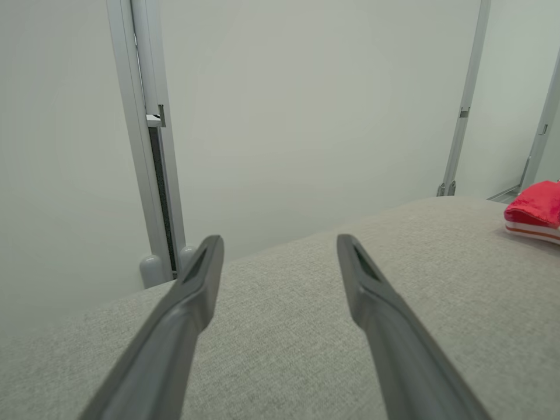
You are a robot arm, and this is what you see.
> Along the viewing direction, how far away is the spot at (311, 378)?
16.2 centimeters or so.
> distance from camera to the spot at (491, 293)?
Roughly 24.7 centimeters from the viewpoint.
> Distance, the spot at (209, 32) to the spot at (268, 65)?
Roughly 12.4 centimeters.
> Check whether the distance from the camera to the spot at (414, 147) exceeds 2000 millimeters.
no
